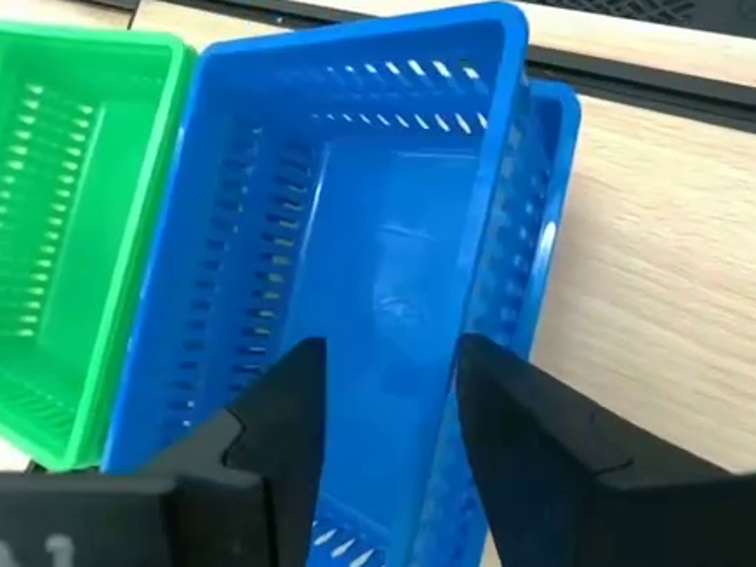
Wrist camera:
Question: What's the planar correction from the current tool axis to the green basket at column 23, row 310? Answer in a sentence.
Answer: In the gripper's own frame, pointing the fingers straight at the green basket at column 23, row 310 calls for a shift of 16.3 cm to the left and 6.1 cm down.

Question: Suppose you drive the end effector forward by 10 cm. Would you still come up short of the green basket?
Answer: Yes.

